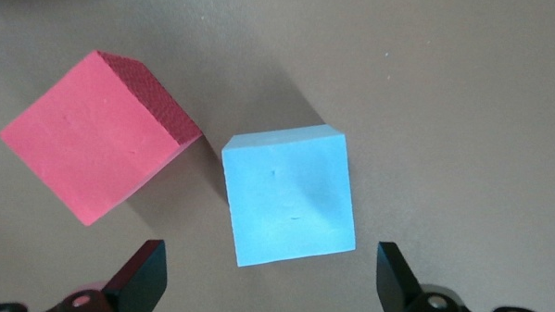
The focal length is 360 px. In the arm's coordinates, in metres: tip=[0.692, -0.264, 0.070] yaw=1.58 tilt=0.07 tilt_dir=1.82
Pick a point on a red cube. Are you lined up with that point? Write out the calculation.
Red cube: at (96, 136)
Going straight down, the gripper lands at: (271, 249)
Offset right in the picture ≈ -0.081 m
Offset up in the picture ≈ 0.058 m
Picture right, in the arm's axes = (cos(yaw), sin(yaw)) = (cos(1.58), sin(1.58)) = (-0.009, 1.000)
Picture up, in the arm's axes = (-sin(yaw), cos(yaw)) = (-1.000, -0.009)
Move = offset right × picture right + offset up × picture up = -0.081 × (-0.009, 1.000) + 0.058 × (-1.000, -0.009) = (-0.057, -0.082) m
Target = tip + move = (0.692, -0.264) + (-0.057, -0.082) = (0.635, -0.346) m
Length of the move = √((-0.057)² + (-0.082)²) = 0.100 m
Lined up (within 0.02 m)? 0.100 ≥ 0.02, so no
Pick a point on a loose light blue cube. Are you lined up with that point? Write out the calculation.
Loose light blue cube: at (289, 196)
Going straight down, the gripper lands at: (271, 249)
Offset right in the picture ≈ 0.009 m
Offset up in the picture ≈ 0.026 m
Picture right, in the arm's axes = (cos(yaw), sin(yaw)) = (cos(1.58), sin(1.58)) = (-0.009, 1.000)
Picture up, in the arm's axes = (-sin(yaw), cos(yaw)) = (-1.000, -0.009)
Move = offset right × picture right + offset up × picture up = 0.009 × (-0.009, 1.000) + 0.026 × (-1.000, -0.009) = (-0.026, 0.009) m
Target = tip + move = (0.692, -0.264) + (-0.026, 0.009) = (0.666, -0.255) m
Length of the move = √((-0.026)² + 0.009²) = 0.028 m
Lined up (within 0.02 m)? 0.028 ≥ 0.02, so no
